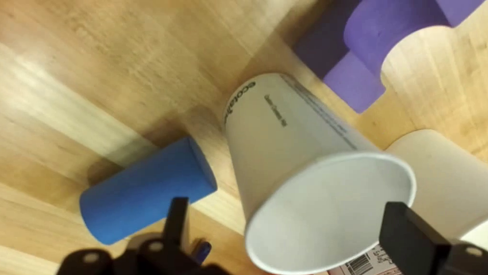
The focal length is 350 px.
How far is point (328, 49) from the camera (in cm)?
17.0
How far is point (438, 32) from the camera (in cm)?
21.2
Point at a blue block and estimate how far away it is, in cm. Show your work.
Pixel: (126, 201)
Opposite edges: (132, 165), (159, 219)
Apparent size = √((159 - 132)² + (219 - 165)²) = 60 px
Real size ≈ 3.5 cm
Distance = focal length · real size / apparent size = 350 · 3.5 / 60 = 20.4 cm
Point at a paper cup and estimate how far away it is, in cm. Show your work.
Pixel: (319, 180)
Opposite edges: (227, 136), (374, 246)
Apparent size = √((374 - 227)² + (246 - 136)²) = 184 px
Real size ≈ 9.2 cm
Distance = focal length · real size / apparent size = 350 · 9.2 / 184 = 17.5 cm
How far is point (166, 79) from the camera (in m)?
0.193
